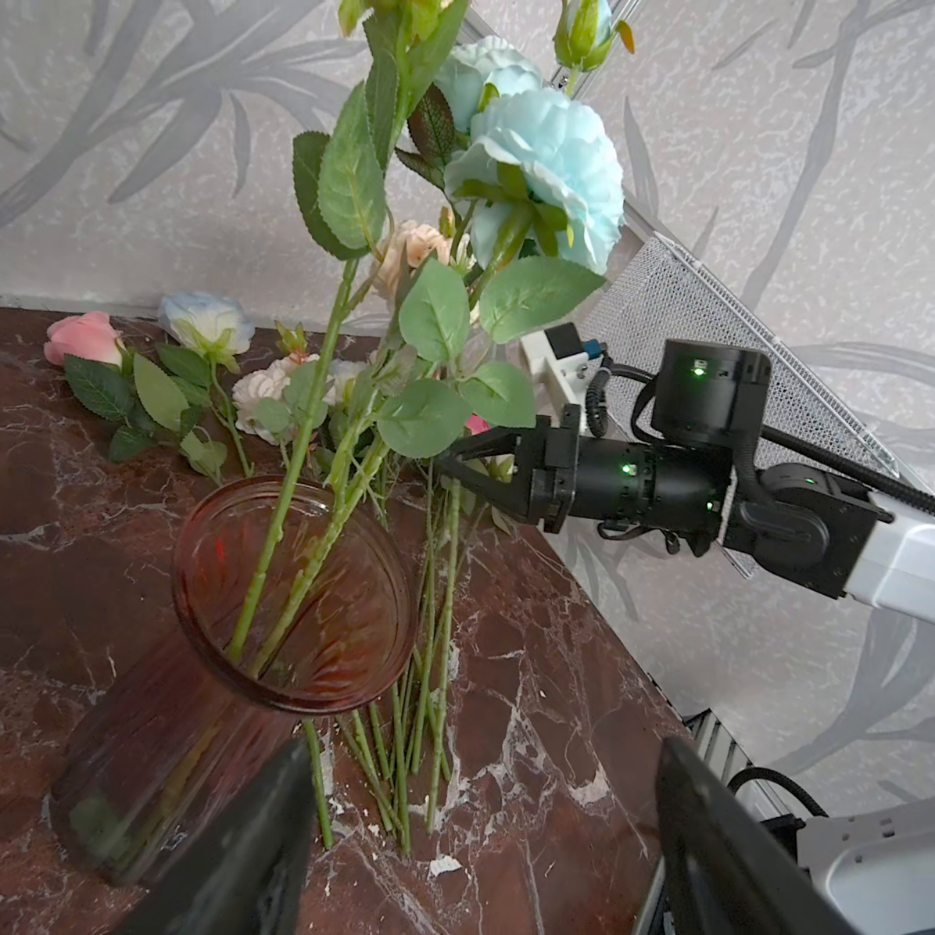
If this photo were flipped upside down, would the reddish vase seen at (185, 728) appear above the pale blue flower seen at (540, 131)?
yes

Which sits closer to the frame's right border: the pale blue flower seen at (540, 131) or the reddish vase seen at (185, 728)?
the pale blue flower

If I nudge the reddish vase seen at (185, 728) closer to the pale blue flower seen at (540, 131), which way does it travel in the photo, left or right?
right

